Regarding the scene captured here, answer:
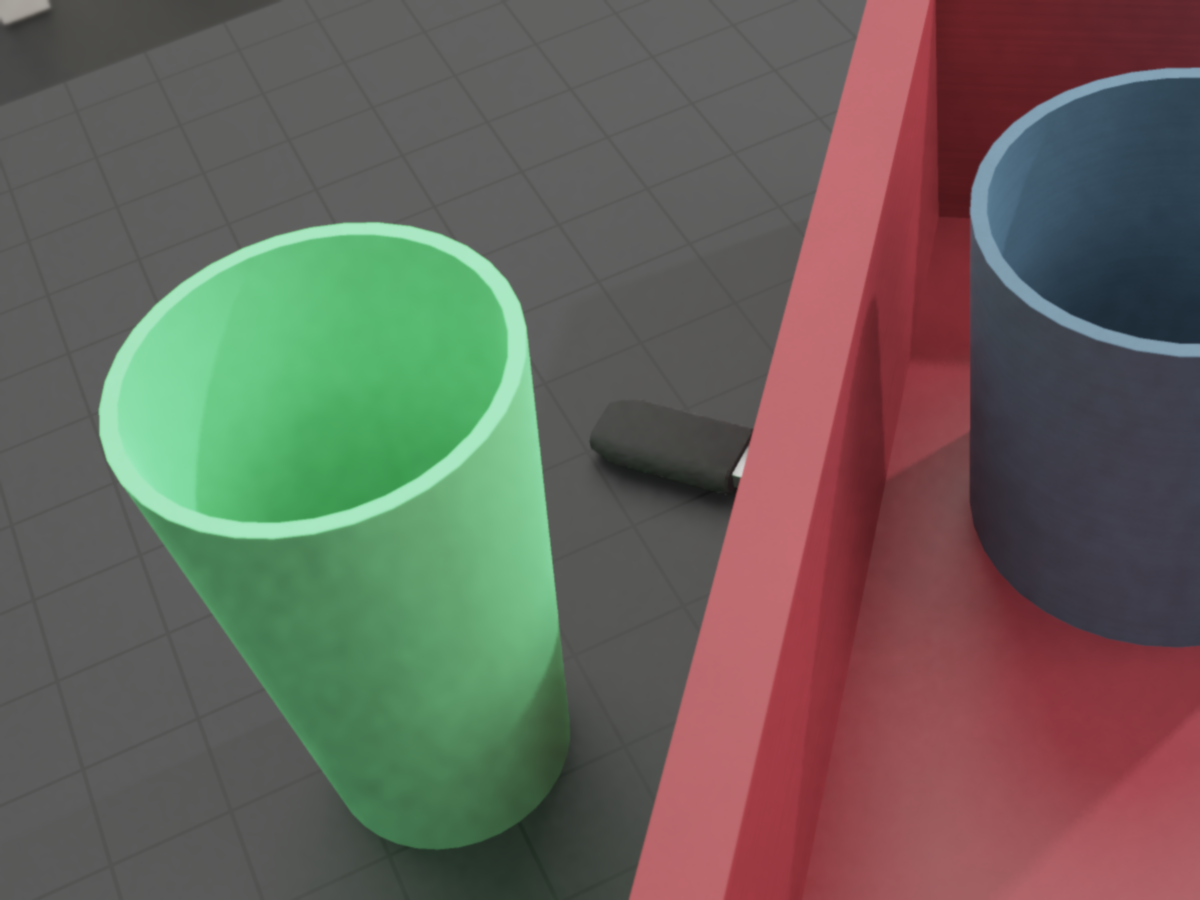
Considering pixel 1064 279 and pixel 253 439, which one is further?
pixel 1064 279

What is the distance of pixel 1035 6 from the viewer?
41.7 cm

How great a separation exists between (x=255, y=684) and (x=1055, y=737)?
171 mm

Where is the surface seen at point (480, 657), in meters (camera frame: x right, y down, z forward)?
(-0.021, 0.036, 0.325)

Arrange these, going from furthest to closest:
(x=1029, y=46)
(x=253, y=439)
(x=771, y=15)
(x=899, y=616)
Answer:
(x=771, y=15) > (x=1029, y=46) > (x=899, y=616) > (x=253, y=439)

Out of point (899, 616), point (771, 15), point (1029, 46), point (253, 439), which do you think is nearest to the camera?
point (253, 439)

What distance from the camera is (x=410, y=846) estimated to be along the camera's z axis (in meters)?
0.373

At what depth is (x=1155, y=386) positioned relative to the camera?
321mm

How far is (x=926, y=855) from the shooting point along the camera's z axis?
13.86 inches

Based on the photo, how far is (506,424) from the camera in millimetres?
294

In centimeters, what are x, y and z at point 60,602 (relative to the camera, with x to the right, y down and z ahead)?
(-12.6, 3.6, 43.1)

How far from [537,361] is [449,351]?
123mm

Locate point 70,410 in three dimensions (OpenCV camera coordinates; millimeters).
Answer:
(-136, -10, 474)

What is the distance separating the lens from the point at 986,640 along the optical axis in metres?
0.383

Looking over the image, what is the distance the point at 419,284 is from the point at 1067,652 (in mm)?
154

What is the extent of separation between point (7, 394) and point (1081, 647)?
279mm

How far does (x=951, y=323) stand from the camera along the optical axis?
44.5cm

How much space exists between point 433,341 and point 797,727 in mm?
96

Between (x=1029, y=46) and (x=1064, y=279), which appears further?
(x=1029, y=46)

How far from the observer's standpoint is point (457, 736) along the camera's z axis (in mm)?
339

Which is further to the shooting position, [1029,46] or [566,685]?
[1029,46]

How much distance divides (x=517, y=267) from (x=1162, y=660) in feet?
0.650

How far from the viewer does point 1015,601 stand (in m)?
0.388
